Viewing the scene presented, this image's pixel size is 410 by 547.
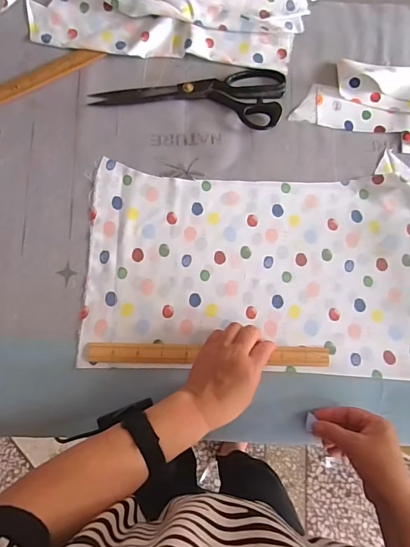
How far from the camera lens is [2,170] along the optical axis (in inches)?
22.55

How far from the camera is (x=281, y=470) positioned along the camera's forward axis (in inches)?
51.94

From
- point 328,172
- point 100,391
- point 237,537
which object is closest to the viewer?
point 237,537

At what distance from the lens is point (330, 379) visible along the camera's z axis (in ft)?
1.758

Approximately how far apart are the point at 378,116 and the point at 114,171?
1.393ft

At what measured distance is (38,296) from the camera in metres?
0.541

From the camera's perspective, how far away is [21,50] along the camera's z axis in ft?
1.977

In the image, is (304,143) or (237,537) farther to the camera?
(304,143)

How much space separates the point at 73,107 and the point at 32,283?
0.278m

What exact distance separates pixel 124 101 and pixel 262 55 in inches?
9.21

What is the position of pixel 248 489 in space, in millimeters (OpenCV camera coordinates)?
(84, 415, 732)

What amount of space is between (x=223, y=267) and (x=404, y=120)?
37.7 cm

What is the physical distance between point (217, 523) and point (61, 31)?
70.5 centimetres

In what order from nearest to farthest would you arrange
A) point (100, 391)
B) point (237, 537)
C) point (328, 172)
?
1. point (237, 537)
2. point (100, 391)
3. point (328, 172)

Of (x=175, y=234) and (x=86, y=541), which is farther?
(x=175, y=234)

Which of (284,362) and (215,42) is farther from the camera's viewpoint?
(215,42)

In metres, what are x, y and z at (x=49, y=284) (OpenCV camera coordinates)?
(-0.223, 0.016, 0.545)

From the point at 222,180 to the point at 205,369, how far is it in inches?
11.16

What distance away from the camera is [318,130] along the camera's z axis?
0.600 m

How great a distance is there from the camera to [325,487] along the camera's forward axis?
132.7 centimetres

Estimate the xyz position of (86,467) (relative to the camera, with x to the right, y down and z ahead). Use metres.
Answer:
(-0.113, 0.184, 0.362)

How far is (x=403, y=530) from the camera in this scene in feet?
1.272

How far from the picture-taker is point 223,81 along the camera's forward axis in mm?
602
